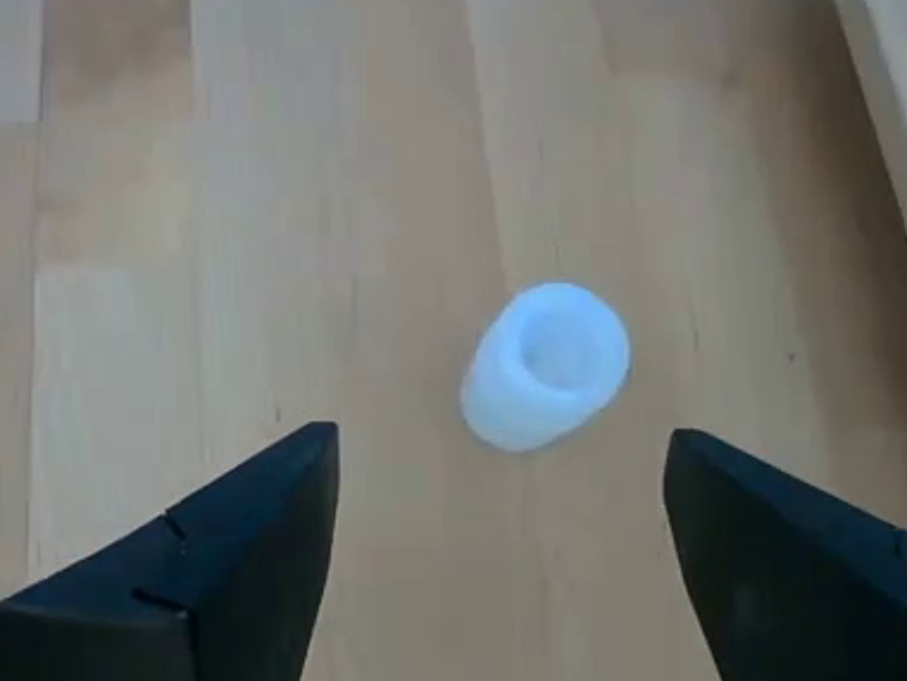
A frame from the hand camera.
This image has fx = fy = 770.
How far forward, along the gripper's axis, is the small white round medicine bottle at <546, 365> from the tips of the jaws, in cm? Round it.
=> 6 cm
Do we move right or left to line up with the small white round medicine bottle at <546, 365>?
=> right
